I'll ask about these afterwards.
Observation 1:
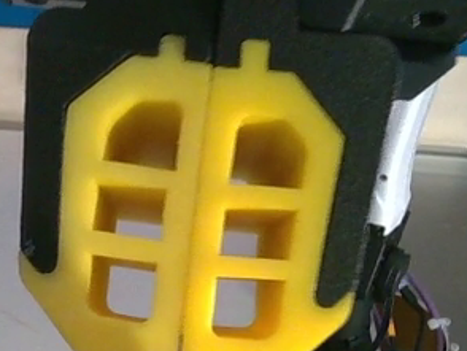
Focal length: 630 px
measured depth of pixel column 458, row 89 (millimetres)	782
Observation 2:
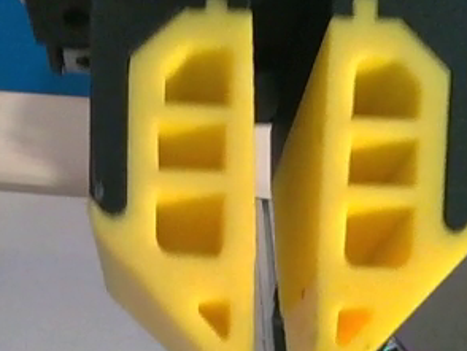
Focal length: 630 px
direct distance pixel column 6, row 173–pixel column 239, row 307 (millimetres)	769
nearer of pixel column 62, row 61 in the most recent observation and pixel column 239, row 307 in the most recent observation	pixel column 239, row 307 in the most recent observation
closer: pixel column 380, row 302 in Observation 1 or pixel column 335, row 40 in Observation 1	pixel column 335, row 40 in Observation 1
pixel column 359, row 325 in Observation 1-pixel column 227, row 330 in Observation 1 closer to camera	pixel column 227, row 330 in Observation 1
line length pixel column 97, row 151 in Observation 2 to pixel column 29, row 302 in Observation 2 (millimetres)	565
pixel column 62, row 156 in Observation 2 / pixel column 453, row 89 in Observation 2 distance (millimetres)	734
